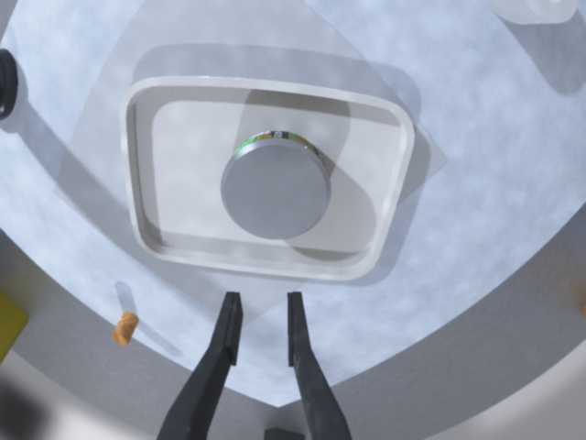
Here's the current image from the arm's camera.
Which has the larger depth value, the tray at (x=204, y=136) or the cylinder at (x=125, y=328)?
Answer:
the cylinder
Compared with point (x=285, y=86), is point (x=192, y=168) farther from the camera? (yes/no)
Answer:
yes
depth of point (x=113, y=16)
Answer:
16.2 centimeters
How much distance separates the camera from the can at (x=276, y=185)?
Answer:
20.4 centimeters
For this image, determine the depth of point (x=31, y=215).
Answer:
26.1 centimeters
